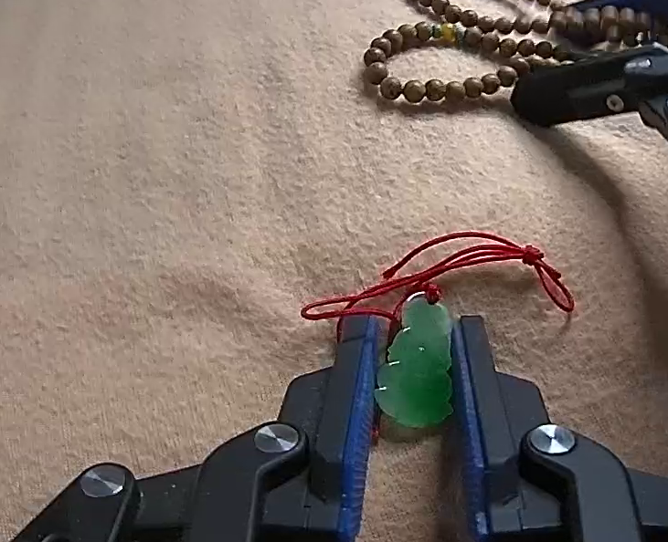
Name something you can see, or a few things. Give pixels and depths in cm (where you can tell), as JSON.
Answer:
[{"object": "green jade pendant", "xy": [416, 376], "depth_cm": 11.5}, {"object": "red cord", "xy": [533, 255]}]

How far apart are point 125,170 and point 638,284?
139mm

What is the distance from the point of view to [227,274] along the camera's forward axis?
131 millimetres

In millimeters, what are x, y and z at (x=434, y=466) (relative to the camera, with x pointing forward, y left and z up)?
(109, -19, -40)

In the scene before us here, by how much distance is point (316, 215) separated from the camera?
0.457ft

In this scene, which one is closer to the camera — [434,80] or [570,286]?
[570,286]

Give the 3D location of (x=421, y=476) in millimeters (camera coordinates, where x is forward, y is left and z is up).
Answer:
(108, -16, -42)

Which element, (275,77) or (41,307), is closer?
(41,307)

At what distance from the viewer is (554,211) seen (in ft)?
0.458

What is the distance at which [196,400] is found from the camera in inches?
4.57

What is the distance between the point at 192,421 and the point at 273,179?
0.215 ft

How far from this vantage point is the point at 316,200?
0.142 metres

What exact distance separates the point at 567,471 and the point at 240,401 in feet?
0.223

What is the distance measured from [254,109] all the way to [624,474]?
13.4 centimetres

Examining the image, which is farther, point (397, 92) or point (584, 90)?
point (397, 92)

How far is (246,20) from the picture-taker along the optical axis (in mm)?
181

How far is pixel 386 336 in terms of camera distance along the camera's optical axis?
12.2 cm

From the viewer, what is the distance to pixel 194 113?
0.518 ft
